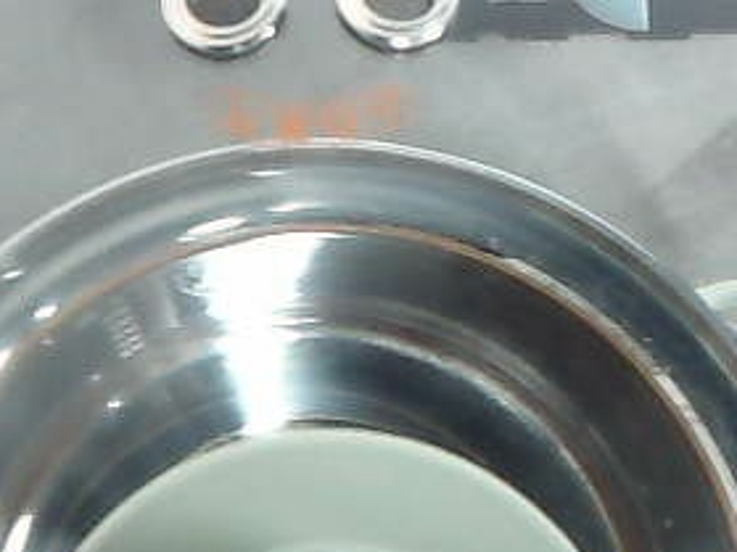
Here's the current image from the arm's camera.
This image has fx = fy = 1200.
(1) Tell me how far into the scene pixel (x=394, y=534) sits, measured from the camera. (Unit: centimetres) Number only.
Solution: 11.2
(2) Tell me how far into the scene pixel (x=257, y=526) sits, measured from the camera. (Unit: centimetres) Number only.
Solution: 11.2
(3) Tell me how far into the scene pixel (x=505, y=521) sits, measured from the camera. (Unit: centimetres) Number only.
Solution: 11.9
(4) Tell me how far into the scene pixel (x=276, y=149) sits, measured from the camera. (Unit: centimetres) Number only.
Solution: 20.3
